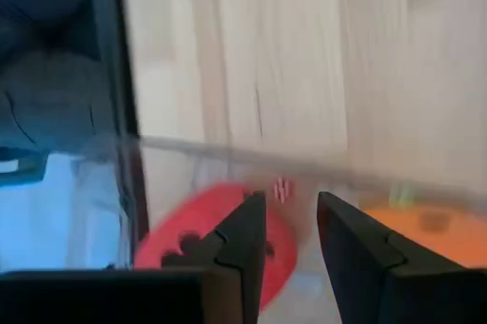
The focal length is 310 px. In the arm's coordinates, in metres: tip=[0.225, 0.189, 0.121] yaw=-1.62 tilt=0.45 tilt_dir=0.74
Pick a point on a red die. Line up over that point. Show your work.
Red die: at (283, 189)
Going straight down, the gripper lands at: (336, 168)
Gap right in the picture ≈ -0.041 m
Gap up in the picture ≈ -0.018 m
Picture right, in the arm's axes = (cos(yaw), sin(yaw)) = (cos(-1.62), sin(-1.62)) = (-0.049, -0.999)
Picture up, in the arm's axes = (-sin(yaw), cos(yaw)) = (0.999, -0.049)
Move = gap right · picture right + gap up · picture up = -0.041 · (-0.049, -0.999) + (-0.018) · (0.999, -0.049) = (-0.016, 0.042) m
Goal = tip + move = (0.225, 0.189) + (-0.016, 0.042) = (0.209, 0.231) m
Length of the move = √((-0.016)² + 0.042²) = 0.045 m
Lined up to begin with (within 0.02 m)? 0.045 ≥ 0.02, so no
